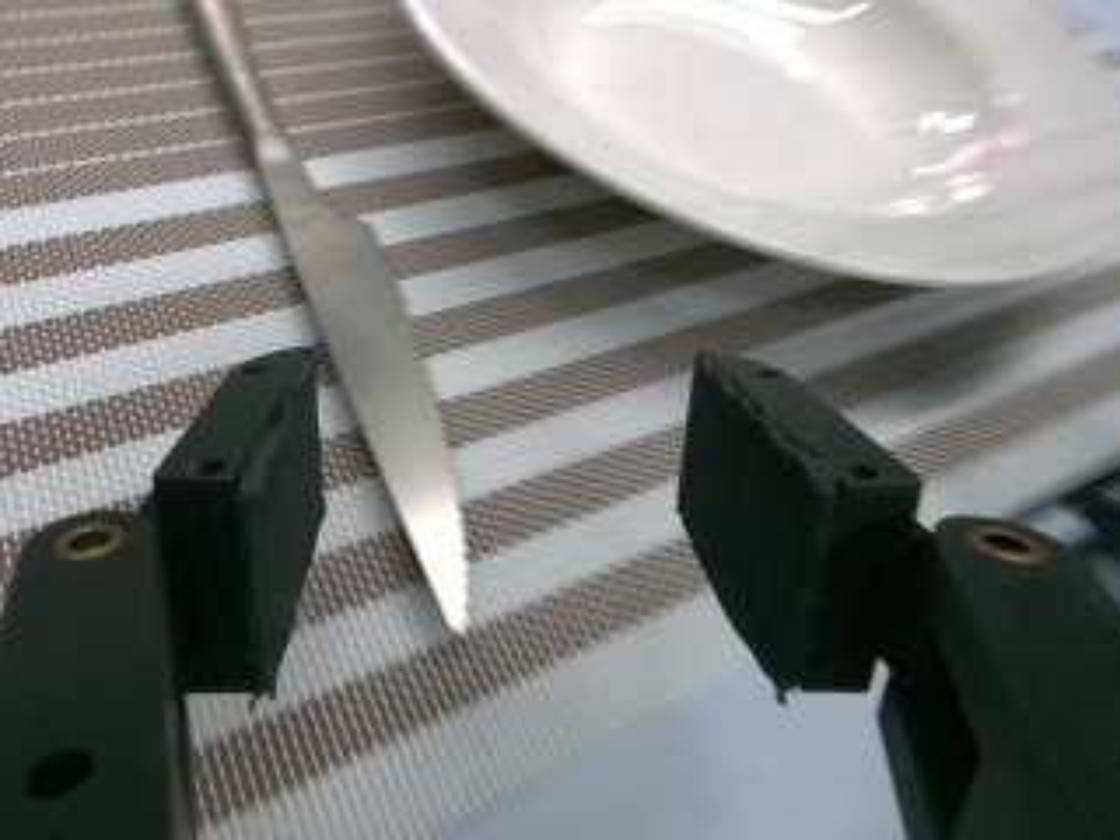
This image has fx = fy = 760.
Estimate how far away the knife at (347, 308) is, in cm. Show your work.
Physical size ≈ 1.9 cm
Edges: (320, 320), (398, 288)
Size in pixels = √((398 − 320)² + (320 − 288)²) = 84 px
Depth = focal length × physical size ÷ size in pixels = 760 × 1.9 ÷ 84 = 17.2 cm
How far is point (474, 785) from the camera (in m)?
0.119
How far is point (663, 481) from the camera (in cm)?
15.6
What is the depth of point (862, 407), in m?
0.176
